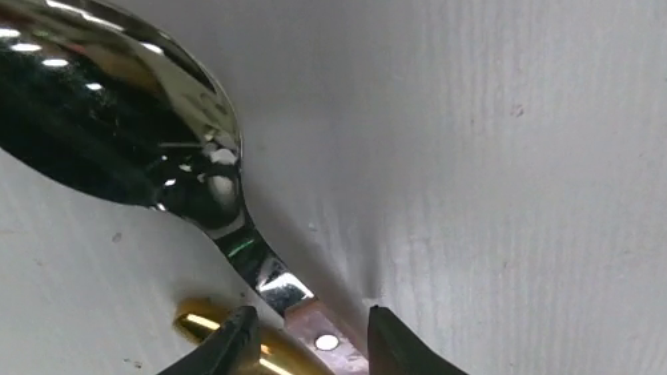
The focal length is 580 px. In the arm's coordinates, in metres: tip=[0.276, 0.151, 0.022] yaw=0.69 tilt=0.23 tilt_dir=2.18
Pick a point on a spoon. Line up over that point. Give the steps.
Spoon: at (75, 109)
Where the gripper would land: (315, 315)
Error right in the image ≈ -0.044 m
Error up in the image ≈ 0.061 m
Image right, in the arm's axes = (cos(yaw), sin(yaw)) = (cos(0.69), sin(0.69)) = (0.771, 0.637)
Image up, in the arm's axes = (-sin(yaw), cos(yaw)) = (-0.637, 0.771)
Move = error right · image right + error up · image up = -0.044 · (0.771, 0.637) + 0.061 · (-0.637, 0.771) = (-0.073, 0.019) m
Target = tip + move = (0.276, 0.151) + (-0.073, 0.019) = (0.203, 0.170) m
Distance to move = √((-0.073)² + 0.019²) = 0.075 m
Lined up before moving (within 0.02 m)? 0.075 ≥ 0.02, so no
